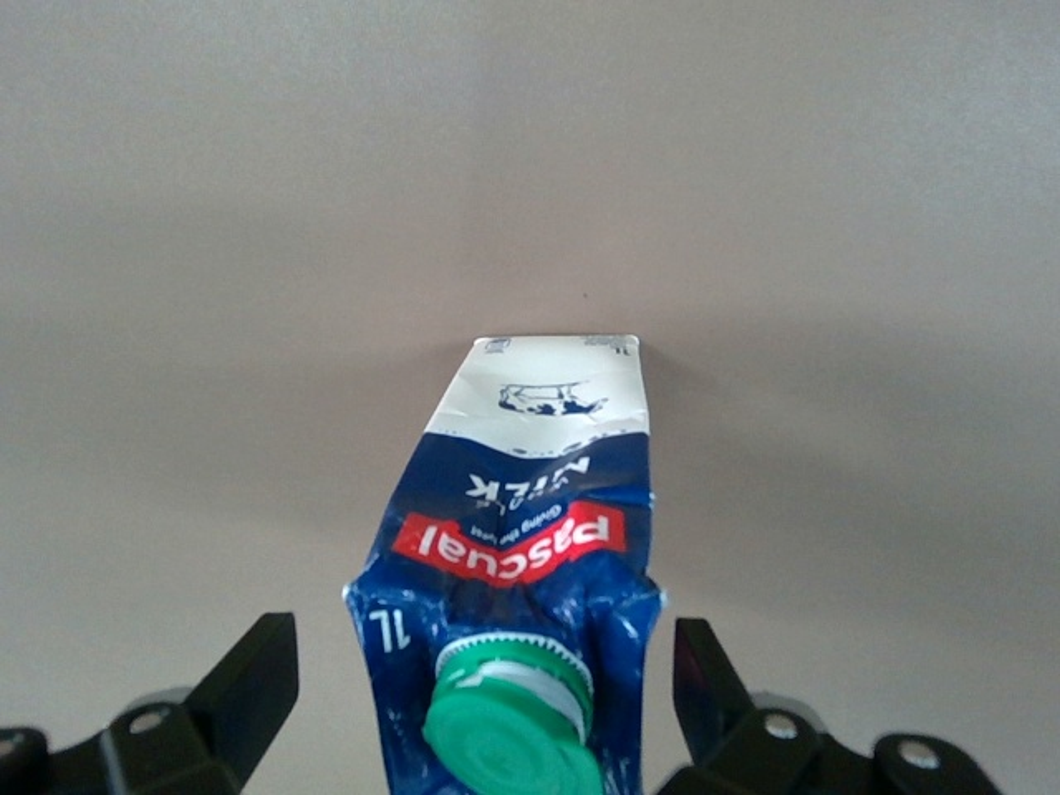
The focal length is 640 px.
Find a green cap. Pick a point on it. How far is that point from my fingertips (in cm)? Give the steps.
Where the fingertips would meet: pixel (492, 633), depth ≈ 16.4 cm
Green cap: pixel (509, 716), depth ≈ 11.2 cm
Ahead = object depth - fingertip depth = 11.2 - 16.4 = -5.2 cm
Right of the fingertips ≈ 0.6 cm
Down from the fingertips ≈ -0.4 cm
Total distance = √(ahead² + right² + down²) = √((-5.2)² + 0.6² + (-0.4)²) = 5.2 cm
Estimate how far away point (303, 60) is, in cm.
25.9
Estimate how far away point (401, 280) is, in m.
0.287
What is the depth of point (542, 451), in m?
0.184
